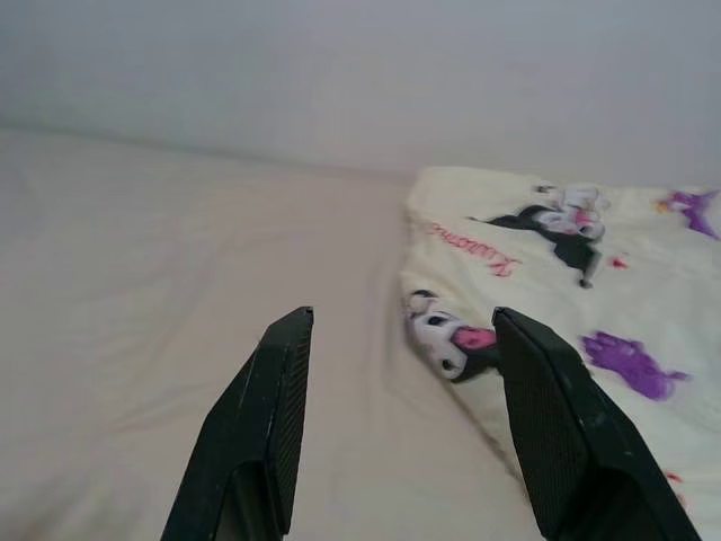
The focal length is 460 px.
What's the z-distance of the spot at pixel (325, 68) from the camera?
0.87 m

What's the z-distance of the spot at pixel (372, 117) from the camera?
0.90 m

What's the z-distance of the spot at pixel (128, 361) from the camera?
0.55 m

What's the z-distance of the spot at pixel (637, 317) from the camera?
0.59 m

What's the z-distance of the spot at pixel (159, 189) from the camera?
0.87 m

